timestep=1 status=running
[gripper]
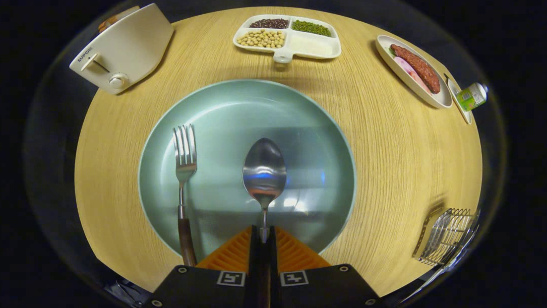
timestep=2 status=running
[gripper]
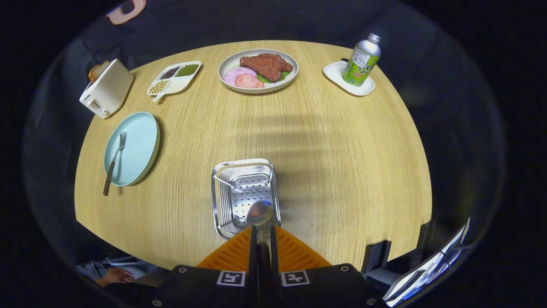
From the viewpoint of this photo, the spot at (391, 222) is 24.4 cm away.
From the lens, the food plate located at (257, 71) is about 36.1 cm away.
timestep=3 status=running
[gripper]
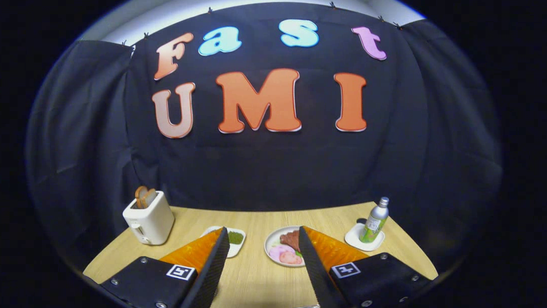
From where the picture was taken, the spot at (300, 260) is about 38.4 cm away.
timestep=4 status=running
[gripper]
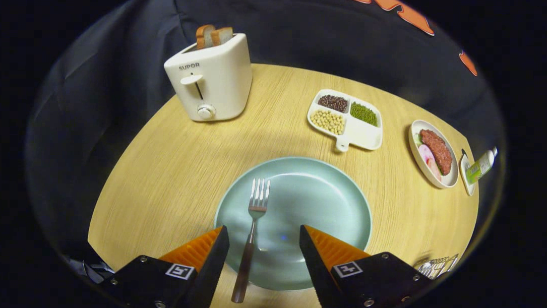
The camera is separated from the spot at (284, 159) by 23.3 cm.
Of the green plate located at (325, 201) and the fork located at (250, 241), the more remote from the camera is the green plate.
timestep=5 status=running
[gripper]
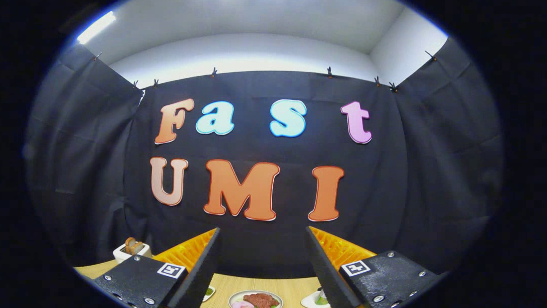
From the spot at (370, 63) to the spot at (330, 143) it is 123.0 cm.
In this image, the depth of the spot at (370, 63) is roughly 115.2 cm.
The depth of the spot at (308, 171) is 74.8 cm.
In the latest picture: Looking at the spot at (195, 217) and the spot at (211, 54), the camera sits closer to the spot at (195, 217).
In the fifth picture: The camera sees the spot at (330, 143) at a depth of 77.2 cm.
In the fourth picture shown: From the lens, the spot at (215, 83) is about 22.3 cm away.
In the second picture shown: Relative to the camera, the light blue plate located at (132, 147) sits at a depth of 29.7 cm.
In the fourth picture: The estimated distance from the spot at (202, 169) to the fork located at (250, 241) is 15.5 cm.
